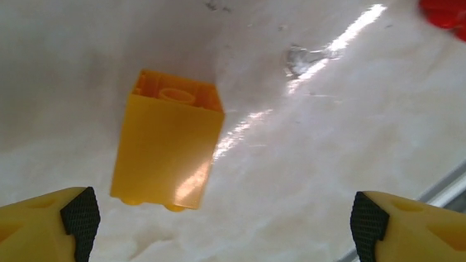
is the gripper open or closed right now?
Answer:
open
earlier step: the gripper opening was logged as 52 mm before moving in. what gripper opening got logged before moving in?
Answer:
52 mm
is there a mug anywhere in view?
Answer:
no, there's no mug in view.
In the direction the gripper is pointing, how far off is the lone yellow lego near (168, 138), in cm? Reply in plain English.
Answer:
Close to 1.8 cm.
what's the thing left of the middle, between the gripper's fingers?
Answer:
it's a yellow-orange toy building brick.
